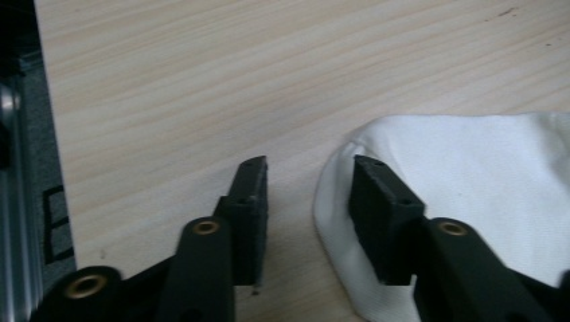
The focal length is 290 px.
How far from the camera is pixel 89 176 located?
4.83 inches

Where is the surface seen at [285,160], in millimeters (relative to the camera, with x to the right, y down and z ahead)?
(0, 0, 123)

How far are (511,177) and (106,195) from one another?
0.535ft

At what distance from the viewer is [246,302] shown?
10.4cm

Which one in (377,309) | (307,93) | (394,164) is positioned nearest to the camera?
(377,309)

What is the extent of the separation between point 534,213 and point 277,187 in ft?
0.32

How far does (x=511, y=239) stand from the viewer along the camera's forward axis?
0.10 meters

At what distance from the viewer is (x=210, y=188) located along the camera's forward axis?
0.12 meters

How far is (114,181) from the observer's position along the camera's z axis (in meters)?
0.12

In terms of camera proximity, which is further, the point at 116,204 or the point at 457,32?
the point at 457,32

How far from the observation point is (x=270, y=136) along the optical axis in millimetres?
127

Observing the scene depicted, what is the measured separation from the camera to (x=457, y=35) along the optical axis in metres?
0.15

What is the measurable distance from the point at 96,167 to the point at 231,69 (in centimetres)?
7.5

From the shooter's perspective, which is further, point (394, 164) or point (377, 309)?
point (394, 164)

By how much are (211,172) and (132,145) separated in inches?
1.52

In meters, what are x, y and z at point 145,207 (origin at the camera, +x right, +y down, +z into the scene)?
(-0.056, 0.018, 0.116)

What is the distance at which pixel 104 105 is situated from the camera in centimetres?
13.6

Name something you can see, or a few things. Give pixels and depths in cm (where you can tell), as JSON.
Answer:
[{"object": "sock", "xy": [471, 175], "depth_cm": 11.5}, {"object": "metal rail", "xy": [14, 167]}]
